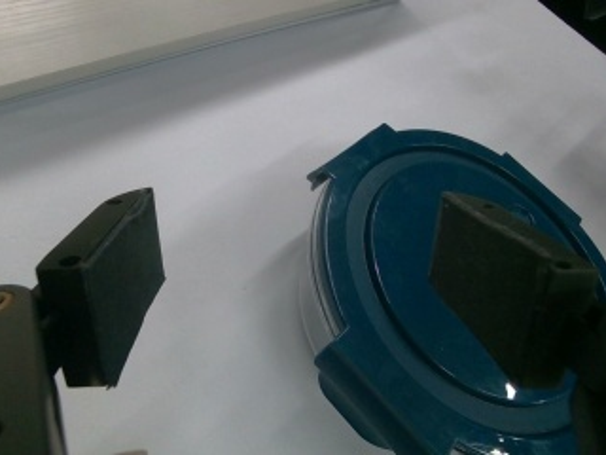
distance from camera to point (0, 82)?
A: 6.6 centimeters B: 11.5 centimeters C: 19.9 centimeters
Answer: C
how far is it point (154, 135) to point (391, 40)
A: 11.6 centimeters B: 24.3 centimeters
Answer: B
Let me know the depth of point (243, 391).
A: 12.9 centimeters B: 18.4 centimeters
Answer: B
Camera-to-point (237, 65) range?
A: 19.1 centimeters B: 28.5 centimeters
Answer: B
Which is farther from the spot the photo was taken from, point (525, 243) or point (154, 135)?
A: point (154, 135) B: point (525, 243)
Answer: A
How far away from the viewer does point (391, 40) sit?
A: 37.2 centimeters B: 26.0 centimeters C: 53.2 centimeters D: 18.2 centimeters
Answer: A
